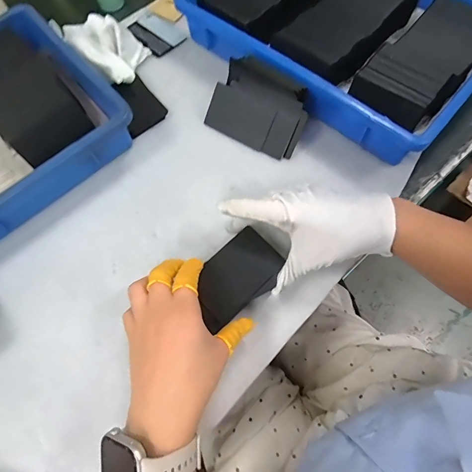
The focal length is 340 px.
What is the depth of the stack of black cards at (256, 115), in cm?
40.6
